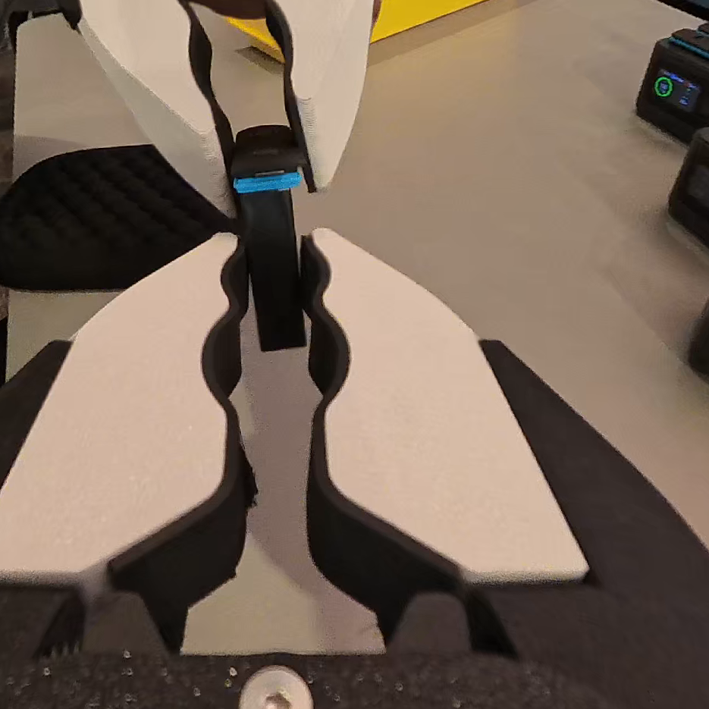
**Question:** Relative to pixel (167, 502), how far back does pixel (451, 75) sit? [centimetres]
**Answer:** 41.0 cm

**Question:** is pixel (420, 321) further away than 24 cm from cam
Return a boolean.
**Answer:** False

**Question:** Which is farther from the spot the photo was taken from, pixel (538, 422) or pixel (654, 447)?
**Answer:** Pixel (654, 447)

**Question:** How far from the camera would you say pixel (662, 202) is? [centimetres]
**Answer:** 36.9 cm

**Question:** What's the depth of pixel (161, 537) in this frame? [centimetres]
**Answer:** 6.7 cm

**Question:** Distance between pixel (167, 502) and pixel (451, 75) please
[centimetres]
**Answer:** 48.7 cm

